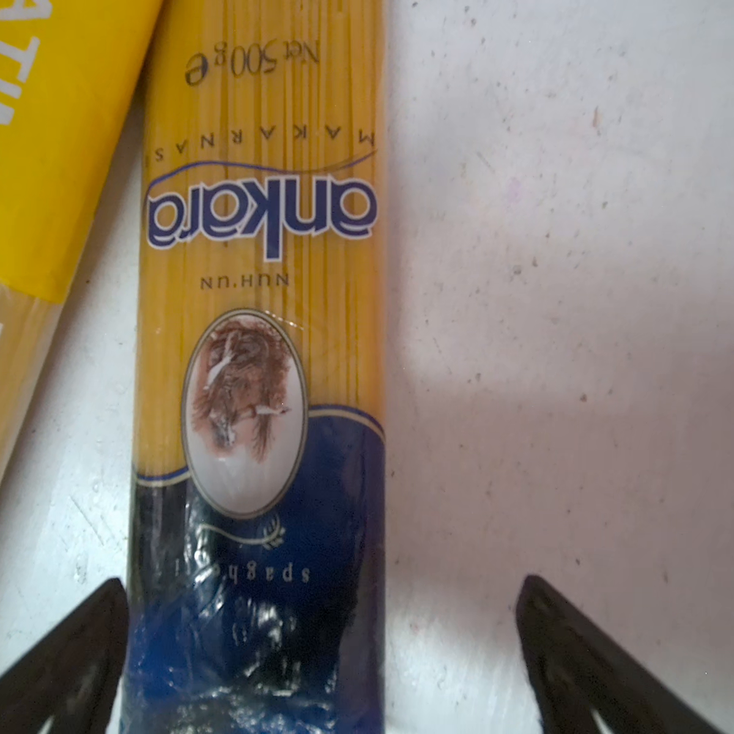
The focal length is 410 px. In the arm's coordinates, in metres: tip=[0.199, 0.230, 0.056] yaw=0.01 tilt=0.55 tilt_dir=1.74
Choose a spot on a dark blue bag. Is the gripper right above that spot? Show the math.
Dark blue bag: pixel (260, 254)
Going straight down, the gripper lands at: (328, 574)
Error right in the image ≈ -0.020 m
Error up in the image ≈ 0.083 m
Image right, in the arm's axes = (cos(yaw), sin(yaw)) = (cos(0.01), sin(0.01)) = (1.000, 0.010)
Image up, in the arm's axes = (-sin(yaw), cos(yaw)) = (-0.010, 1.000)
Move = error right · image right + error up · image up = -0.020 · (1.000, 0.010) + 0.083 · (-0.010, 1.000) = (-0.021, 0.083) m
Target = tip + move = (0.199, 0.230) + (-0.021, 0.083) = (0.178, 0.313) m
Distance to move = √((-0.021)² + 0.083²) = 0.086 m
Lined up (within 0.02 m)? 0.086 ≥ 0.02, so no
